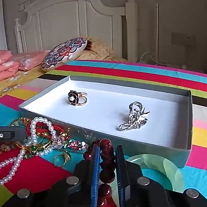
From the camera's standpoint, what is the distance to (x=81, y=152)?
20.6 cm

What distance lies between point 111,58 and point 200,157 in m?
1.148

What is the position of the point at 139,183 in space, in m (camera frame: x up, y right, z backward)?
(-0.040, 0.018, -0.071)

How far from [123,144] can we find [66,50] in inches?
36.91

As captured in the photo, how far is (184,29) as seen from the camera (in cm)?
95.0

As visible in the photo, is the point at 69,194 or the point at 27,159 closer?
the point at 69,194

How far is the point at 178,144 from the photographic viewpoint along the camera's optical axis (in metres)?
0.200

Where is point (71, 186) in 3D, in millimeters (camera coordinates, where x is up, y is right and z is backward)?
(-40, -16, -69)

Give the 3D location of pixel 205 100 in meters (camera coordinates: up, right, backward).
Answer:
(0.010, 0.235, -0.313)

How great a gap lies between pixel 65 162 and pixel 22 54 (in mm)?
1855

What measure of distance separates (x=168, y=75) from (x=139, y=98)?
20.0 cm

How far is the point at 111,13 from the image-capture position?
3.687 feet

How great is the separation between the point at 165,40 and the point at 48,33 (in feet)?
3.830

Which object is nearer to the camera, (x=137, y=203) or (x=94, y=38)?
(x=137, y=203)

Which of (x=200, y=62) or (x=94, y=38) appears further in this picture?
(x=94, y=38)

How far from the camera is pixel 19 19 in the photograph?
5.494 feet

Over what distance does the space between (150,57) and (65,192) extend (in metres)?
1.185

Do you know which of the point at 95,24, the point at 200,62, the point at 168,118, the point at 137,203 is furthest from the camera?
the point at 95,24

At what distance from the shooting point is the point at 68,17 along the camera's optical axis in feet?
4.302

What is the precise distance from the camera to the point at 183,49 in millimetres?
1024

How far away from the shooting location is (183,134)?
216 millimetres

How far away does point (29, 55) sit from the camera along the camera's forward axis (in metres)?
1.489

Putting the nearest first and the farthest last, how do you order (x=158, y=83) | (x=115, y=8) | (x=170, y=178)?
(x=170, y=178)
(x=158, y=83)
(x=115, y=8)
